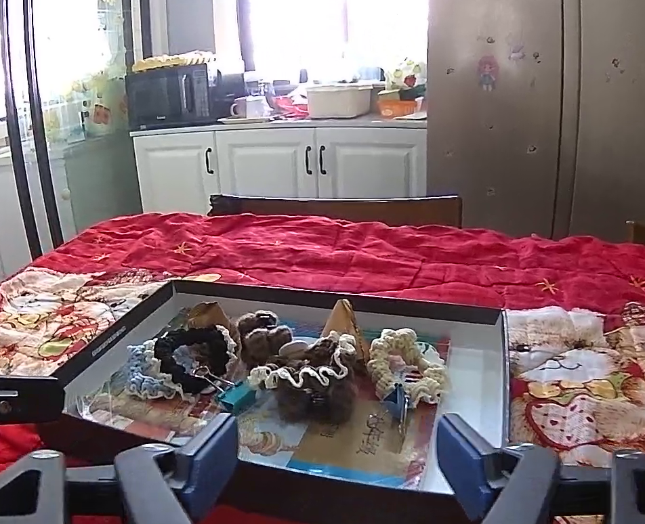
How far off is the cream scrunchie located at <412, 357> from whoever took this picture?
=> 37.4 centimeters
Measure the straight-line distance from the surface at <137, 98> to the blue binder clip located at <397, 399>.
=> 222.3 centimeters
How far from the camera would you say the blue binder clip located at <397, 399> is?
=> 32.1 centimeters
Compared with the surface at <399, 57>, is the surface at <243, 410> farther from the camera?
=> No
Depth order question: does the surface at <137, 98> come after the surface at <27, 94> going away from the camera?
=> Yes
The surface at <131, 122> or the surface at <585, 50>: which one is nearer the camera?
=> The surface at <585, 50>
